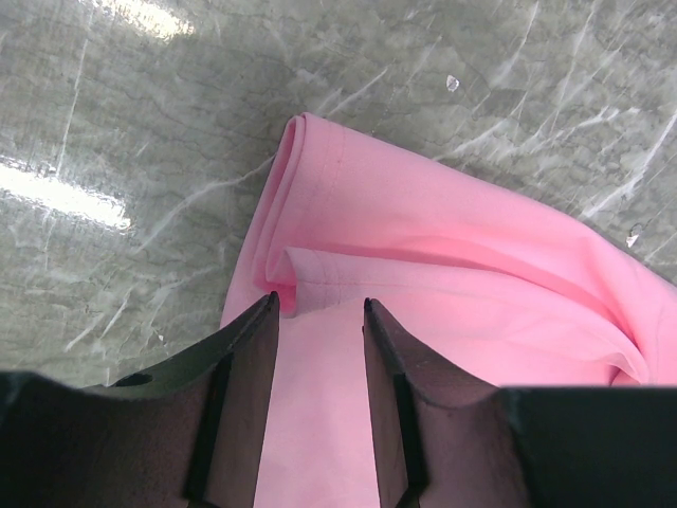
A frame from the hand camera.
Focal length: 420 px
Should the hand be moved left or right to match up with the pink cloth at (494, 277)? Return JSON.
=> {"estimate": "right"}
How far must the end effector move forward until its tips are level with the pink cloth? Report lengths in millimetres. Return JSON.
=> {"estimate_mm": 54}
